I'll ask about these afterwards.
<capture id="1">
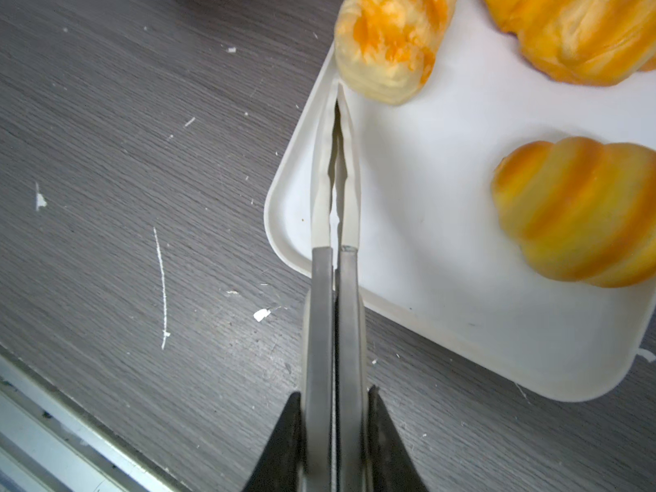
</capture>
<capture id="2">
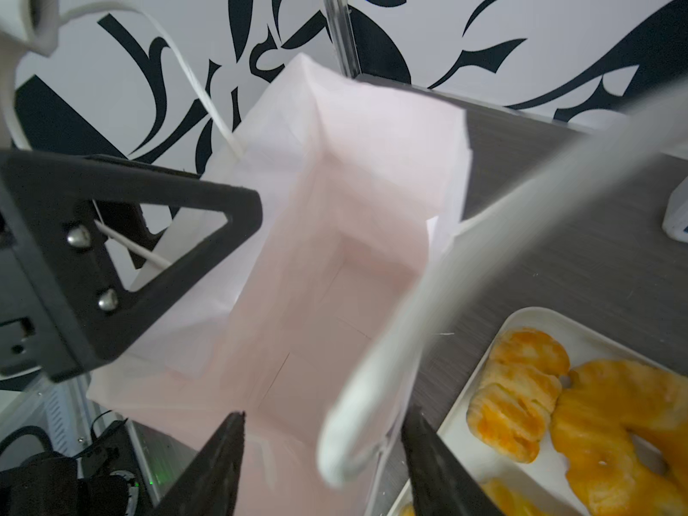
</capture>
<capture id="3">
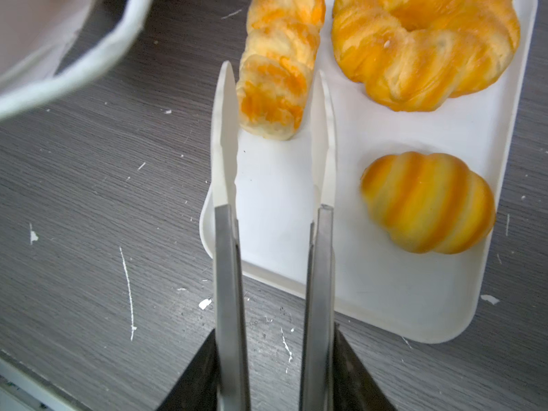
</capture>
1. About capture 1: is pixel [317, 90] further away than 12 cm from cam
Yes
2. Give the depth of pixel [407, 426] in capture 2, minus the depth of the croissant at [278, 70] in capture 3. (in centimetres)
-8.5
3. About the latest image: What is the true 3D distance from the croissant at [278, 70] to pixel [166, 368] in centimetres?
24.6
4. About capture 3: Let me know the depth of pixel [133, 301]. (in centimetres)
21.0
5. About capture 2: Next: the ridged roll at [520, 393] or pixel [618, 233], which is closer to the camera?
ridged roll at [520, 393]
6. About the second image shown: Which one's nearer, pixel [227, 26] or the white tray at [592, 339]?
white tray at [592, 339]
